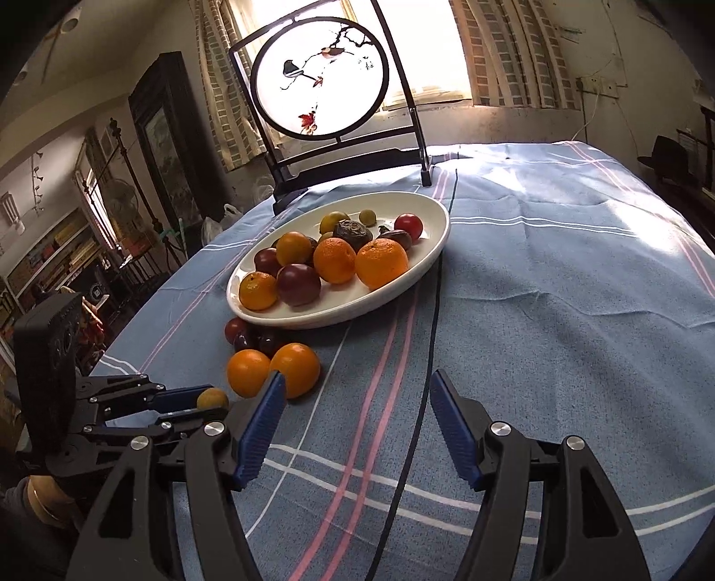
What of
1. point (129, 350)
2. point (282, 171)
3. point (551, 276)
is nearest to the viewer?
point (551, 276)

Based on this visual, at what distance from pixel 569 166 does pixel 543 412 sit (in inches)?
20.67

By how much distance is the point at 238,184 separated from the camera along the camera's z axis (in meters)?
1.496

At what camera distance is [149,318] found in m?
0.378

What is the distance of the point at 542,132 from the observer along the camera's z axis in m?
0.801

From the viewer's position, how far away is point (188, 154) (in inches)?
48.57

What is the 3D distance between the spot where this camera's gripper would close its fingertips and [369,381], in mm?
54

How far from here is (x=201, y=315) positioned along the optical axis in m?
0.327

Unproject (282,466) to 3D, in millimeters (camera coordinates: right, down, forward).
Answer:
(-48, 100, 145)

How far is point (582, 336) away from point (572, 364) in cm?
2.3

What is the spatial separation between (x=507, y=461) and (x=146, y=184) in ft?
7.955

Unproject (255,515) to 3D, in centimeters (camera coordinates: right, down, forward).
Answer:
(-6.1, 12.4, 11.8)

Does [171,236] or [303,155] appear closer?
[303,155]

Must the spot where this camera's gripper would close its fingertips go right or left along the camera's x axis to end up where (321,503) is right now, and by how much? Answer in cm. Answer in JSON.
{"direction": "left", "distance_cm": 2.2}

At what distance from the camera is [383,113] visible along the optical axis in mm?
1019

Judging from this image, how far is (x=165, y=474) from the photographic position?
54 mm

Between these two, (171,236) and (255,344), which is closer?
(255,344)

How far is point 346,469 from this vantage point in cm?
13.5

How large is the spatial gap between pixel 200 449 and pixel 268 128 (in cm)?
69.8

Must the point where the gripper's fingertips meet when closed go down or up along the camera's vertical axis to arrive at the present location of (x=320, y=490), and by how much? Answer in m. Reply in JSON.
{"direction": "down", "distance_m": 0.067}

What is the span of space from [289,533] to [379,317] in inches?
6.89

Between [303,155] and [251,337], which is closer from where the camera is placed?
[251,337]

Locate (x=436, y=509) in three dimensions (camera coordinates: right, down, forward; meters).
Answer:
(0.038, 0.100, 0.103)

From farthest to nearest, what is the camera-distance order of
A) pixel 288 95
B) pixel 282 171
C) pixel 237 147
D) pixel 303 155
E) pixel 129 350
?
pixel 237 147 → pixel 282 171 → pixel 303 155 → pixel 288 95 → pixel 129 350

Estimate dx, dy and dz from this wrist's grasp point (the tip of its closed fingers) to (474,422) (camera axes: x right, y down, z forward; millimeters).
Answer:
(38, 4, -47)

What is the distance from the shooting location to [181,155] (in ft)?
4.072

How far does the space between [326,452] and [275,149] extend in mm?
658
